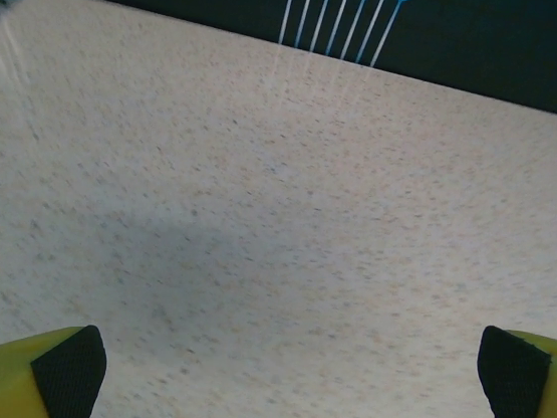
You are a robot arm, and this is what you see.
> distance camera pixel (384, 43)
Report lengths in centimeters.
Estimated at 43.4 cm.
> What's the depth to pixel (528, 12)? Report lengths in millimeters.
Its depth is about 392 mm.
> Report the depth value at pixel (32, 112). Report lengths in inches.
Roughly 12.3 in.
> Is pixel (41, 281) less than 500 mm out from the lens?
Yes
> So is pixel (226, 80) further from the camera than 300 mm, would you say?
Yes
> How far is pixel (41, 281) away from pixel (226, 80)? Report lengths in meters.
0.242 m
